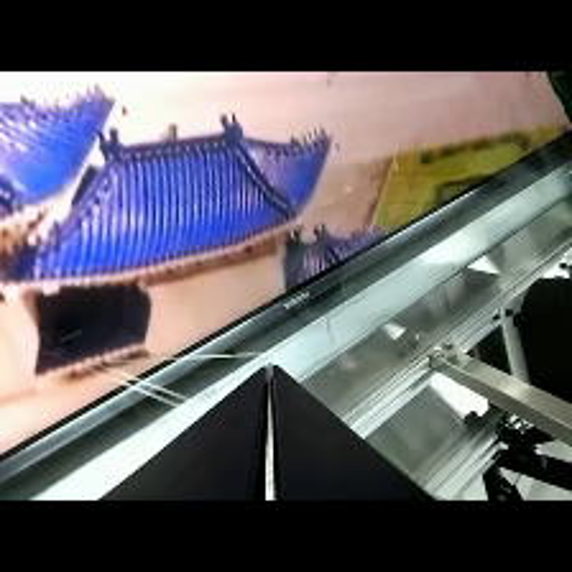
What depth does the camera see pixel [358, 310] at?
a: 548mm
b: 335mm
a
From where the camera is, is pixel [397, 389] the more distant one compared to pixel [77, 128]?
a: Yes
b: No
a
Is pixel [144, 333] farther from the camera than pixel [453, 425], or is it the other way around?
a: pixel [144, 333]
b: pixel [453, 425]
b
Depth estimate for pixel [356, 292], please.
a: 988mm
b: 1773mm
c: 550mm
c
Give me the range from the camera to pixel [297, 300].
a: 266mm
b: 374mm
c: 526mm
c
